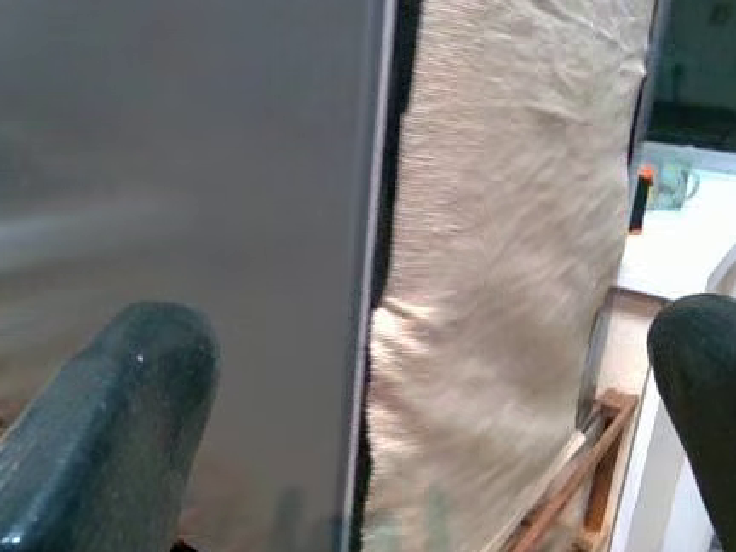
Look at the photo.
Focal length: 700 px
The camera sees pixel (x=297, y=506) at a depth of 39.1 centimeters.
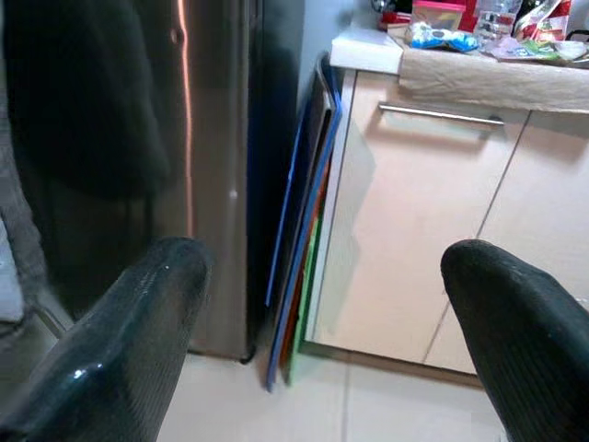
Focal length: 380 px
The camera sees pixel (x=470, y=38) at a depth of 56.4 centimeters.
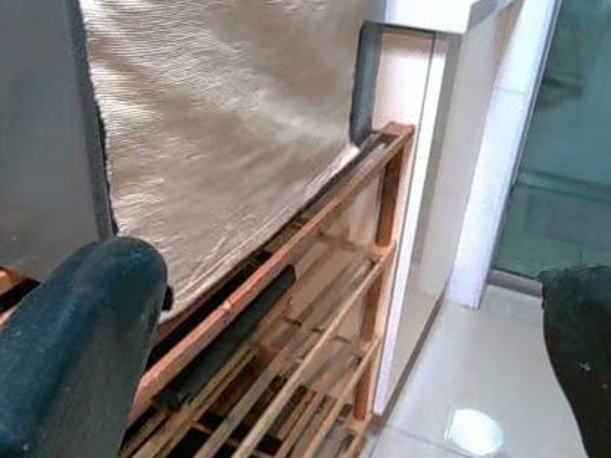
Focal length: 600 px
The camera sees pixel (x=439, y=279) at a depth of 116.7 centimeters.
